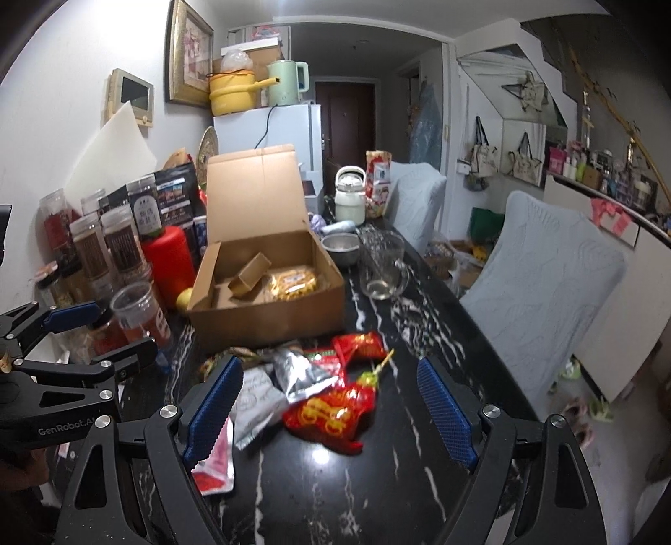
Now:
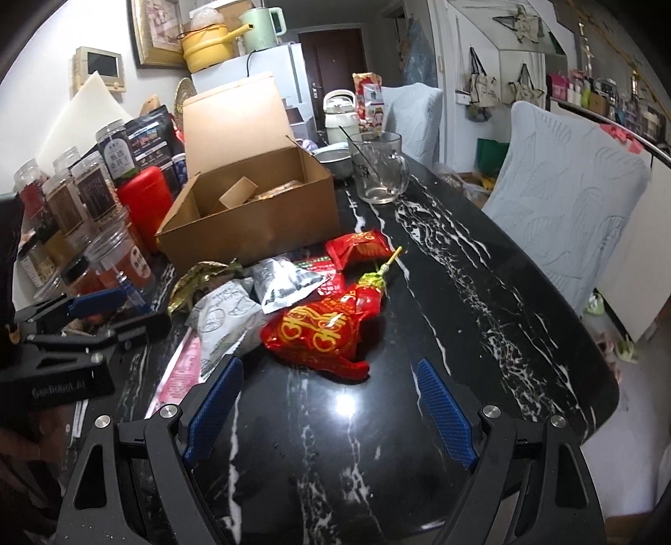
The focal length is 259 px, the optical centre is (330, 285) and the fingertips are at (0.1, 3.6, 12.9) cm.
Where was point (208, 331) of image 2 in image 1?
[242, 410]
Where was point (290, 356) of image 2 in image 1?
[304, 433]
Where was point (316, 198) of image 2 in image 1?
[329, 302]
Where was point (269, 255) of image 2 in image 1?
[283, 341]
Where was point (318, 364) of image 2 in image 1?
[326, 441]
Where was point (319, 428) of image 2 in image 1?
[325, 485]
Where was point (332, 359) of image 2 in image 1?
[337, 439]
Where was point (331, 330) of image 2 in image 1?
[339, 421]
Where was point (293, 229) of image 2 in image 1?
[306, 324]
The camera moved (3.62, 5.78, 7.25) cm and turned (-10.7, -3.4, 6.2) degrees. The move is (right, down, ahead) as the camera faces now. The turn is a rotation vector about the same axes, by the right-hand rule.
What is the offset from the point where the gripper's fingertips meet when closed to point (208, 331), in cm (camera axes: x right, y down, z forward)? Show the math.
Match in image 1: (242, 410)
Lens distortion: large, but it mostly cancels out here
With the camera's turn undone = (242, 410) rotated by (10.7, 3.4, -6.2) degrees = (275, 360)
Parallax in x = 275 − 208 = 67 px
Pixels from centre = 275 − 330 = -55 px
Depth = (focal length × move right − pixels from centre × move ahead) ÷ parallax = (259 × 3.62 − (-55) × 7.25) ÷ 67 = (937.58 − (-398.75)) ÷ 67 = 1336.33 ÷ 67 = 19.9 cm
Right of the camera ≈ -10.3 cm
Down from the camera ≈ 3.9 cm
From the fingertips = (right, down, depth) − fingertips = (-10.3, 3.9, 19.9) − (0.1, 3.6, 12.9) = (-10.4, 0.3, 7.0) cm
Is that point where the fingertips would close? no
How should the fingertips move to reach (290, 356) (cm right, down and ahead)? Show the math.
Match in image 1: (304, 433)
Lens distortion: large, but it mostly cancels out here
With the camera's turn undone = (304, 433) rotated by (10.7, 3.4, -6.2) degrees = (333, 375)
Parallax in x = 333 − 290 = 43 px
Pixels from centre = 333 − 330 = 3 px
Depth = (focal length × move right − pixels from centre × move ahead) ÷ parallax = (259 × 3.62 − 3 × 7.25) ÷ 43 = (937.58 − 21.75) ÷ 43 = 915.83 ÷ 43 = 21.3 cm
Right of the camera ≈ -3.4 cm
Down from the camera ≈ 6.0 cm
From the fingertips = (right, down, depth) − fingertips = (-3.4, 6.0, 21.3) − (0.1, 3.6, 12.9) = (-3.5, 2.4, 8.4) cm
Is that point where the fingertips would close? no
